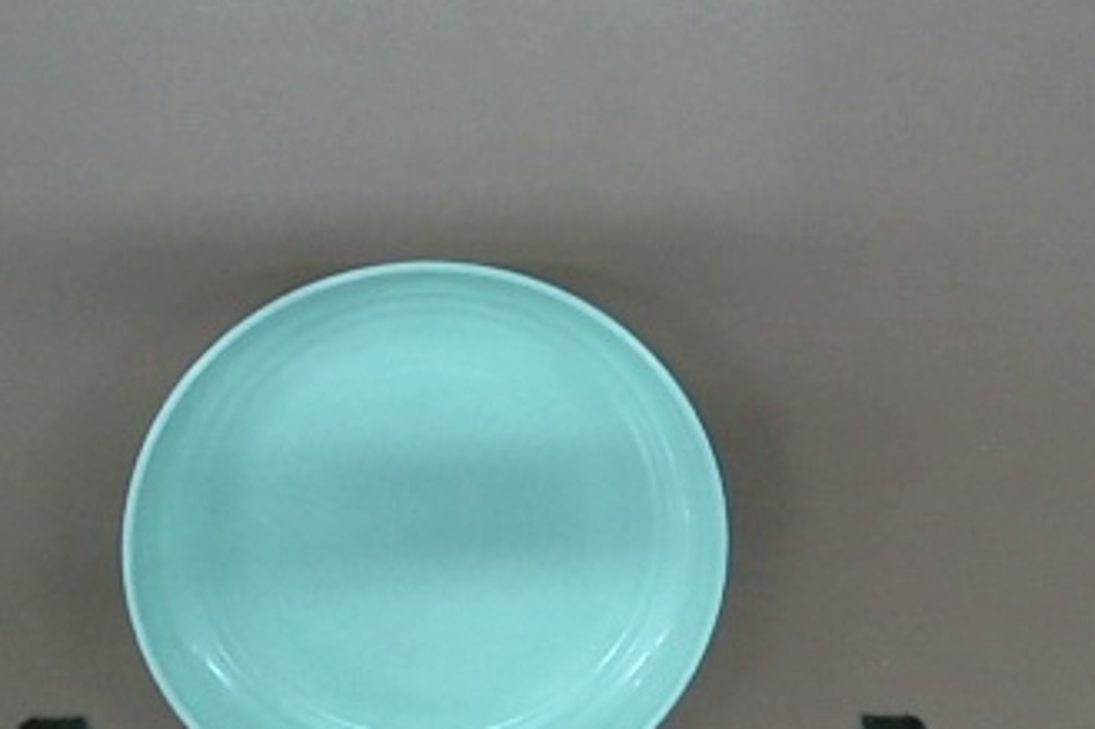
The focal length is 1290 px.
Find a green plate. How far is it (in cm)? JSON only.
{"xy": [427, 544], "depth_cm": 44.5}
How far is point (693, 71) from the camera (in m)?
0.432
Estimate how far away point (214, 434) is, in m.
0.424
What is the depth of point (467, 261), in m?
0.436
